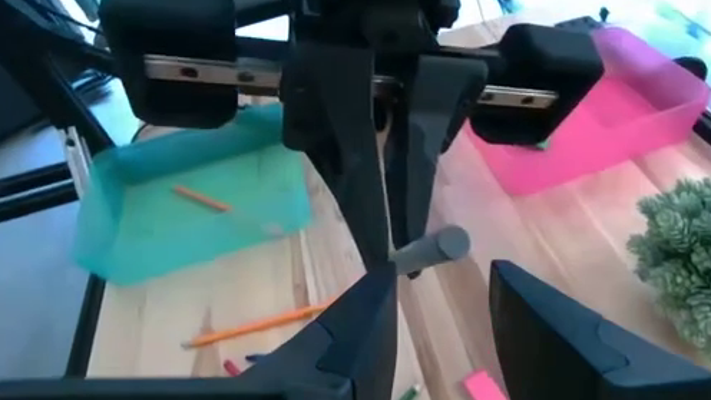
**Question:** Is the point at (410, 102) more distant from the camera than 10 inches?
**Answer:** no

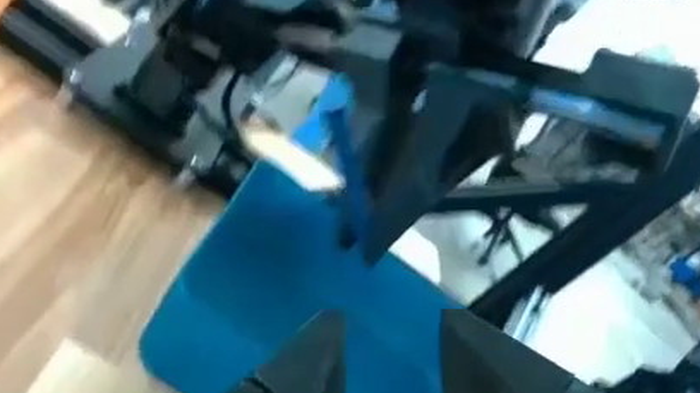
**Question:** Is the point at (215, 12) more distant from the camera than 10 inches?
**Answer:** yes

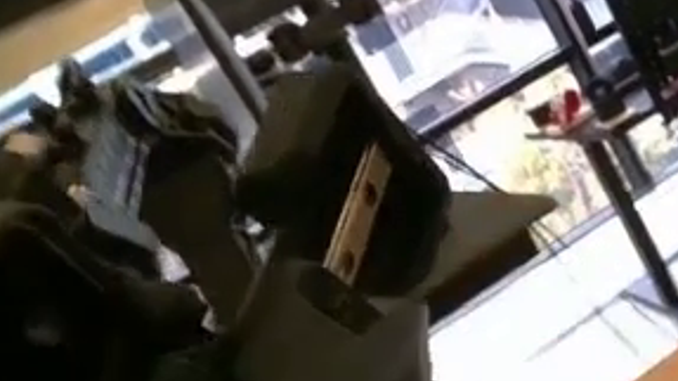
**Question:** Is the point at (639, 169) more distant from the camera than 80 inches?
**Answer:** yes

